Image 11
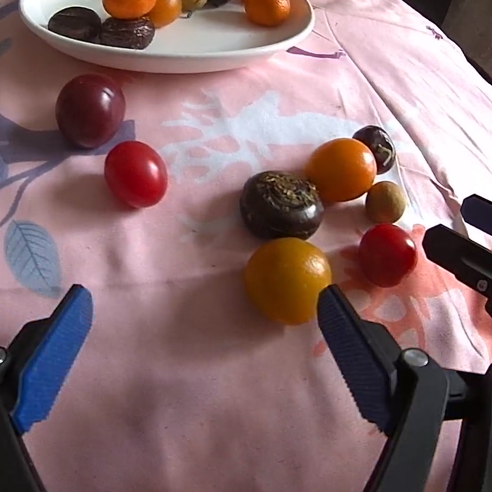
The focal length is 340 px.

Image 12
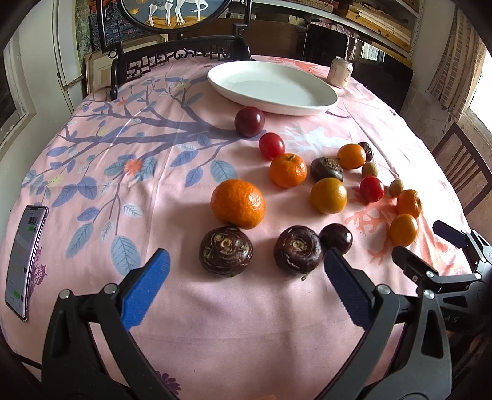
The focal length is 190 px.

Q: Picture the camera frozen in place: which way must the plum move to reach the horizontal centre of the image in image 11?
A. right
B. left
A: A
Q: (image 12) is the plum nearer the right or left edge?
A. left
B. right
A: B
